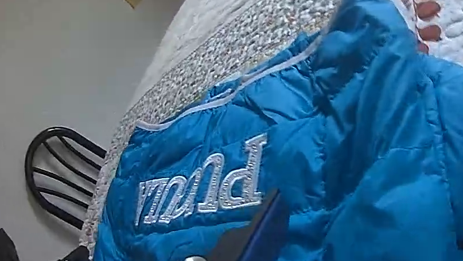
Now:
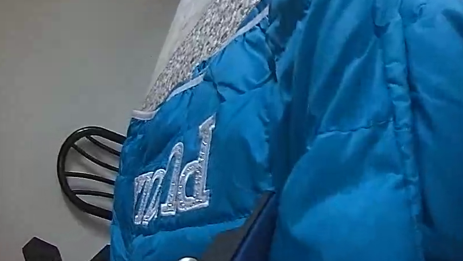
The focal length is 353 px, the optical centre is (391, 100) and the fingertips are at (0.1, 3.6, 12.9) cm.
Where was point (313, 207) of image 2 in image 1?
[388, 192]
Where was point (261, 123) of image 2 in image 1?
[314, 144]
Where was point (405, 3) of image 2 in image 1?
[426, 69]
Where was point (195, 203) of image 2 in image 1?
[244, 202]
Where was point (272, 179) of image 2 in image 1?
[325, 185]
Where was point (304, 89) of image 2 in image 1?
[369, 122]
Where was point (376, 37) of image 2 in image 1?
[419, 93]
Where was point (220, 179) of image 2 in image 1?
[273, 183]
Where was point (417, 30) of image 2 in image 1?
[445, 91]
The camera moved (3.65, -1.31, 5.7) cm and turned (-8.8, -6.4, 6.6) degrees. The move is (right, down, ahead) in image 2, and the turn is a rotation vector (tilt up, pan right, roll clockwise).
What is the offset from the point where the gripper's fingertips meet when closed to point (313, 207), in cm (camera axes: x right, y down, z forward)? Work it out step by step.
In image 1: (388, 192)
Lens distortion: small
With the camera's turn undone = (388, 192) rotated by (8.8, 6.4, -6.6) degrees = (434, 134)
Disparity in x = 434 - 313 = 121 px
Pixels from centre = 434 - 391 = 43 px
Depth = (focal length · move right - pixels from centre · move ahead) / disparity = (353 · 3.65 - 43 · 5.7) / 121 = (1288.45 - 245.1) / 121 = 1043.35 / 121 = 8.6 cm
Right of the camera = (x - centre x) · depth / focal length = (313 - 391) · 8.6 / 353 = -1.9 cm
Down from the camera = (y - centre y) · depth / focal length = (207 - 100) · 8.6 / 353 = 2.6 cm
From the fingertips = (right, down, depth) - fingertips = (-1.9, 2.6, 8.6) - (0.1, 3.6, 12.9) = (-2.0, -1.0, -4.3) cm
Between the fingers? no
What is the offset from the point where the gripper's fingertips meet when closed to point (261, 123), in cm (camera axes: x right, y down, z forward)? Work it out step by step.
In image 1: (314, 144)
Lens distortion: small
With the camera's turn undone = (314, 144) rotated by (8.8, 6.4, -6.6) degrees = (357, 95)
Disparity in x = 357 - 261 = 96 px
Pixels from centre = 357 - 391 = -34 px
Depth = (focal length · move right - pixels from centre · move ahead) / disparity = (353 · 3.65 - (-34) · 5.7) / 96 = (1288.45 - (-193.8)) / 96 = 1482.25 / 96 = 15.4 cm
Right of the camera ≈ -6.0 cm
Down from the camera ≈ 1.1 cm
From the fingertips = (right, down, depth) - fingertips = (-6.0, 1.1, 15.4) - (0.1, 3.6, 12.9) = (-6.1, -2.5, 2.5) cm
Between the fingers? no
